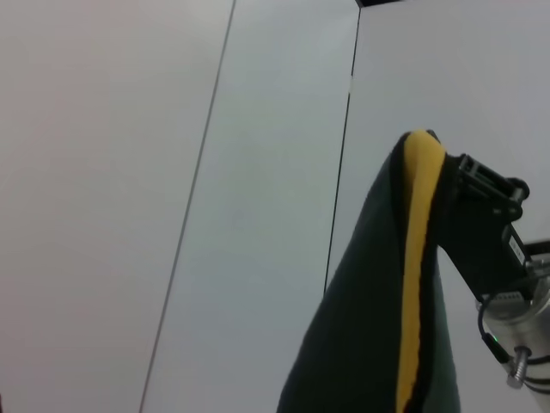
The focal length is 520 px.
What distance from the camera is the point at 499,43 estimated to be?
1.04 metres

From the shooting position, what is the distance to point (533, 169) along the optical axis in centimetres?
90.8

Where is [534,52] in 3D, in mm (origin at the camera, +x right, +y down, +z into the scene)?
(505, -297, 1008)

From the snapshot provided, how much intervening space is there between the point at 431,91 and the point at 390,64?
0.394 feet

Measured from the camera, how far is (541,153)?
3.002 feet

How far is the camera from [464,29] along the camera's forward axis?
1092 millimetres

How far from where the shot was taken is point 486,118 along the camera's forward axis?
0.98 m

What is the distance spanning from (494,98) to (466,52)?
0.434 ft

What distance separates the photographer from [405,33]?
1149 millimetres

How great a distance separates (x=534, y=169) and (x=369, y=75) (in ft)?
1.29

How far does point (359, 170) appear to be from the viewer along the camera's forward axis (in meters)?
1.04

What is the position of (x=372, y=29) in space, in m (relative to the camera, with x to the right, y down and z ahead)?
(0.233, -0.404, 1.188)

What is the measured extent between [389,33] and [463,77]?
0.21m

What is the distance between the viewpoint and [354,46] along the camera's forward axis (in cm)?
118.3

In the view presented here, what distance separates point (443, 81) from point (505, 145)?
195 millimetres

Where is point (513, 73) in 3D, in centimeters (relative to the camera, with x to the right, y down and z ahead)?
(46.3, -25.7, 100.4)

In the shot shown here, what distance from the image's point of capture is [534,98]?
3.165 feet

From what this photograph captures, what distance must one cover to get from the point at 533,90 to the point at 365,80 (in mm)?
325
